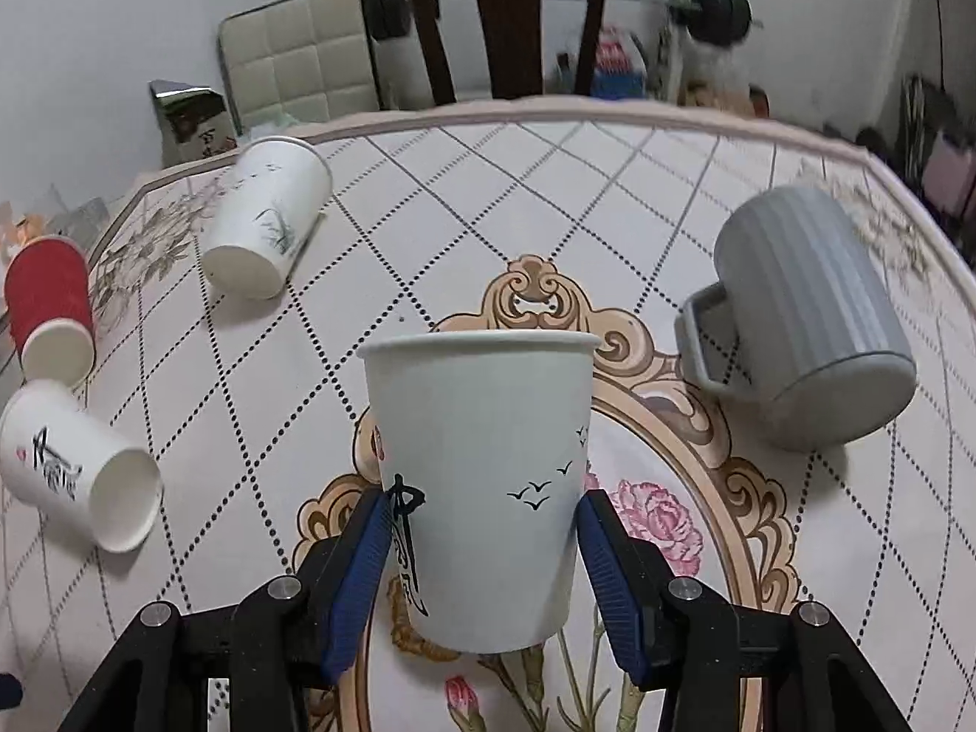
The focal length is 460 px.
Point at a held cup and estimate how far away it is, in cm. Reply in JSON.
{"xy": [478, 481], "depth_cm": 10.0}
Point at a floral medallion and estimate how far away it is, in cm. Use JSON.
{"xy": [708, 473], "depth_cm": 17.7}
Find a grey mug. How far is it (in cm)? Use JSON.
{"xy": [812, 318], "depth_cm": 13.9}
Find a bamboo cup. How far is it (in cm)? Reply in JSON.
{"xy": [264, 214], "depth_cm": 22.1}
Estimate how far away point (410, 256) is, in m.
0.261
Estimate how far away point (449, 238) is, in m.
0.268
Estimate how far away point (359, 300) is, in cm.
24.4
